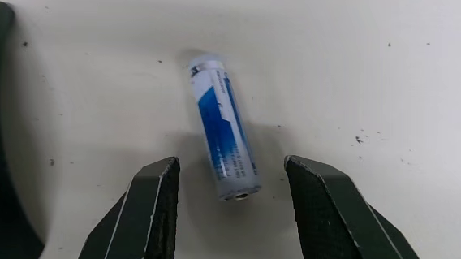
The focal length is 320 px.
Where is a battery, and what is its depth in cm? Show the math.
Position in the image: (232, 161)
Edges: (205, 131), (241, 122)
Span in the image = sqrt((241 - 205)**2 + (131 - 122)**2) = 37 px
True span ~ 1.2 cm
Distance = focal length * true span / span in the image = 320 * 1.2 / 37 = 10.4 cm
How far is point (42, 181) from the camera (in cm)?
10.1
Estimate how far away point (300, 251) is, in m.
0.093
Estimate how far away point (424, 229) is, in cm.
10.2
